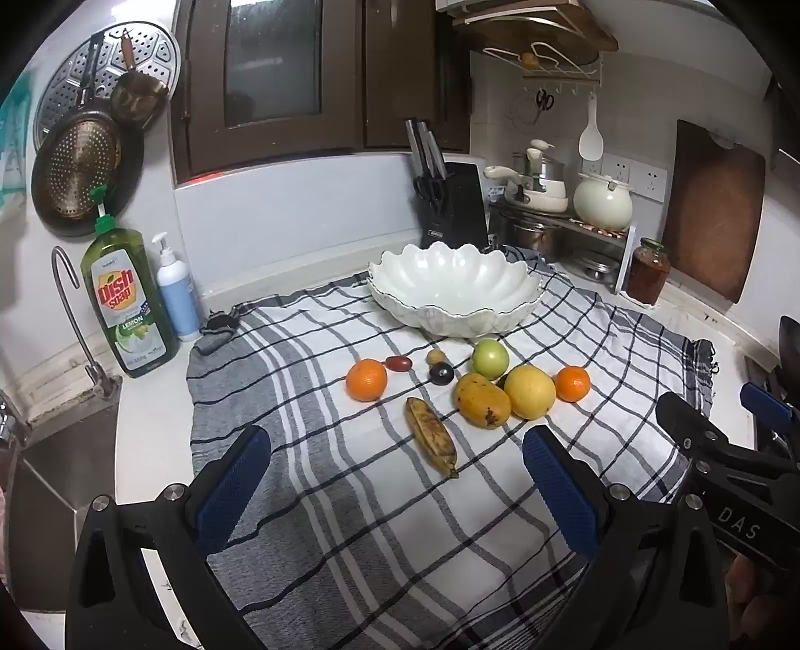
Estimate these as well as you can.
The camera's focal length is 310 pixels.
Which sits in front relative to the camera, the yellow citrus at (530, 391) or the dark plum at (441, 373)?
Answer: The yellow citrus
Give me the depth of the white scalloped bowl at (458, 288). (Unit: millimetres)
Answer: Around 564 millimetres
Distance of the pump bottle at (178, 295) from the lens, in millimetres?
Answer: Around 396 millimetres
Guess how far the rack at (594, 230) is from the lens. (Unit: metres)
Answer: Around 0.575 metres
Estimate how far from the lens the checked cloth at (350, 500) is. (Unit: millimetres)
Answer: Around 240 millimetres
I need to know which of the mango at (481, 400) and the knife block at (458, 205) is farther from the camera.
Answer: The knife block
